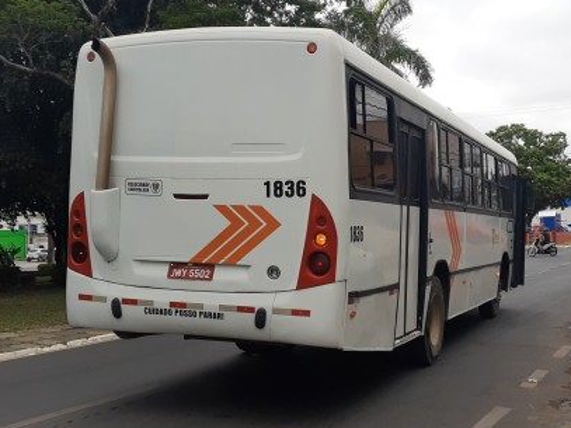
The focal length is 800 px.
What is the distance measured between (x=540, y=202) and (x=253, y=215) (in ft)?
224

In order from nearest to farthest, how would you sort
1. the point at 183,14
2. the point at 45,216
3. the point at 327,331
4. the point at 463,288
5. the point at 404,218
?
the point at 327,331 → the point at 404,218 → the point at 463,288 → the point at 183,14 → the point at 45,216

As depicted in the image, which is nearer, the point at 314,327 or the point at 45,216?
the point at 314,327

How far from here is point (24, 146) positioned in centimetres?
2052

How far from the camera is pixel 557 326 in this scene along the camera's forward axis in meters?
14.2

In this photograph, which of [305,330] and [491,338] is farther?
[491,338]

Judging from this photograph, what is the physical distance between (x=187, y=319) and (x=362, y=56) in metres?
2.84

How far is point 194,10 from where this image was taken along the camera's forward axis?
691 inches

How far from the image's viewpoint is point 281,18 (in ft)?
65.0

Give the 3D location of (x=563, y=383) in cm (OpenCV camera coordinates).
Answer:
(306, 187, 904)

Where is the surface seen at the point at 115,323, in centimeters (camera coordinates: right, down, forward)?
(-150, 97, 710)

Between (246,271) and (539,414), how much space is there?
10.2 feet

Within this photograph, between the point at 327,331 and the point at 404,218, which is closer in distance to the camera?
the point at 327,331

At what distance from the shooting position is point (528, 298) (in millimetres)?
19363

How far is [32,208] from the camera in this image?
26.9 metres

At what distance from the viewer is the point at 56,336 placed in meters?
12.3

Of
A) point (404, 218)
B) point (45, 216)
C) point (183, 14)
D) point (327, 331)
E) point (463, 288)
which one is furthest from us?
point (45, 216)

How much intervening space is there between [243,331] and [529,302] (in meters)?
13.1

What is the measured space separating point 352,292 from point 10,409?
334 cm

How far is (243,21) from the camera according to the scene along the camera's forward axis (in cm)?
1861

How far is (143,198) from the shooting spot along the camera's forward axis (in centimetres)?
710

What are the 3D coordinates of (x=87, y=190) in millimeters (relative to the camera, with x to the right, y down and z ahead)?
(-1811, -218, 7301)

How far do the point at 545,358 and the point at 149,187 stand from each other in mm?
6254
